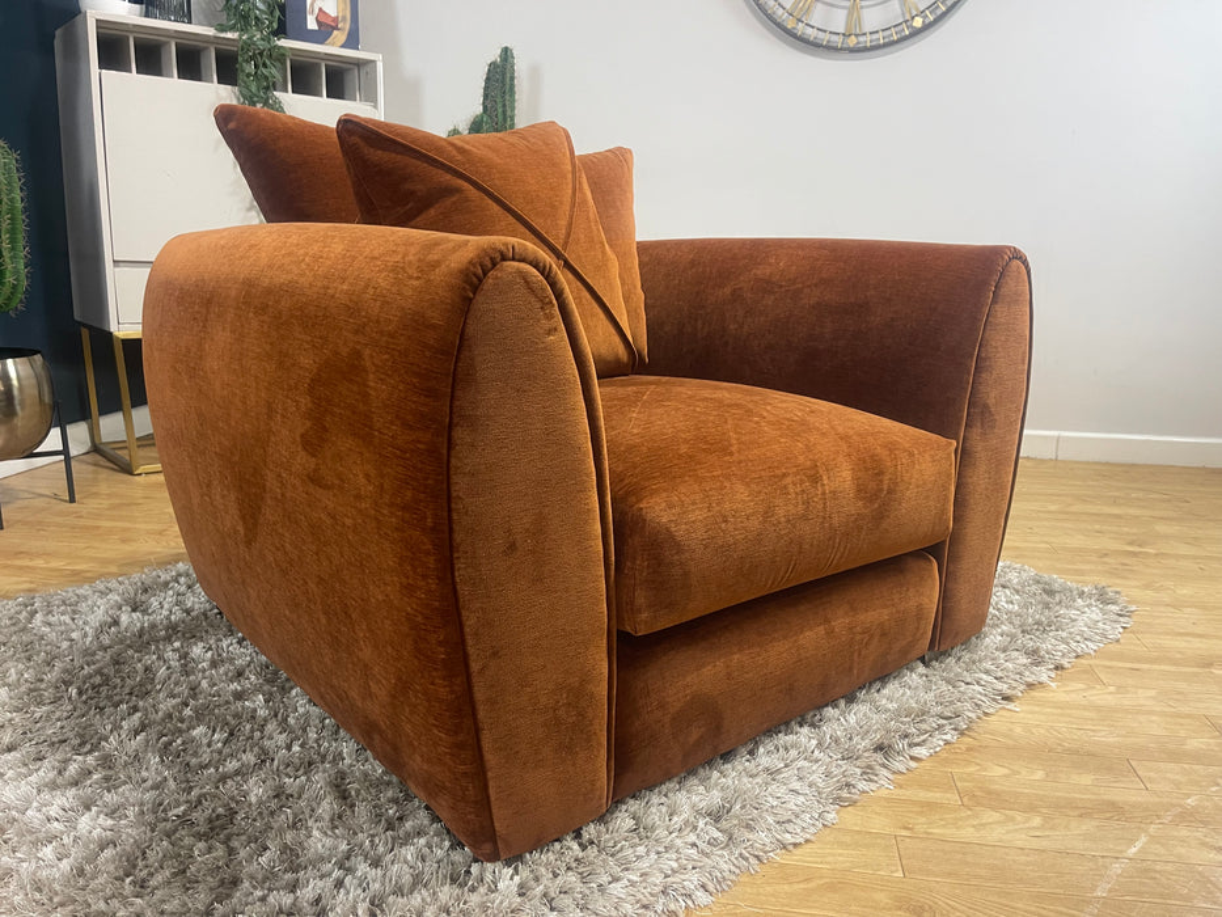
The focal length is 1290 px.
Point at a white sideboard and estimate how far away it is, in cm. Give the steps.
Position in the image: (165, 143)
Opposite edges: (68, 240), (288, 41)
Apparent span = sqrt((288 - 68)**2 + (240 - 41)**2) = 297 px
True span ~ 72.8 cm
Distance = focal length * true span / apparent span = 1290 * 72.8 / 297 = 316.2 cm
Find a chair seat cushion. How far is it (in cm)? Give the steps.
Position in the image: (757, 494)
Opposite edges: (613, 502), (954, 478)
Apparent span = sqrt((954 - 613)**2 + (502 - 478)**2) = 342 px
True span ~ 43.6 cm
Distance = focal length * true span / apparent span = 1290 * 43.6 / 342 = 164.5 cm
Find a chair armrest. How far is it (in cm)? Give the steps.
Position in the image: (401, 502)
Opposite edges: (265, 229), (563, 832)
Apparent span = sqrt((563 - 265)**2 + (832 - 229)**2) = 673 px
True span ~ 74.3 cm
Distance = focal length * true span / apparent span = 1290 * 74.3 / 673 = 142.4 cm
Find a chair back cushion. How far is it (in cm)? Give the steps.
Position in the image: (328, 195)
Opposite edges: (225, 140), (634, 246)
Apparent span = sqrt((634 - 225)**2 + (246 - 140)**2) = 423 px
True span ~ 62.6 cm
Distance = focal length * true span / apparent span = 1290 * 62.6 / 423 = 190.9 cm
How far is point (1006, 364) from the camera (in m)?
1.925
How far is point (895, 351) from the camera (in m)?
1.991
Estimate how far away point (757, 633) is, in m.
1.677
